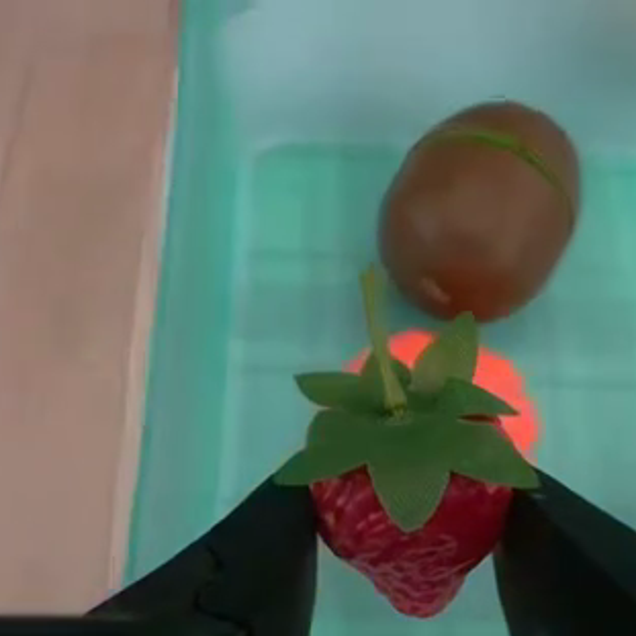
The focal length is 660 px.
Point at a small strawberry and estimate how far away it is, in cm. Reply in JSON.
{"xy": [412, 469], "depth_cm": 8.9}
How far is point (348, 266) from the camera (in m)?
0.208
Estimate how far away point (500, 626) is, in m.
0.171
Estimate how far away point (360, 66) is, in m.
0.202
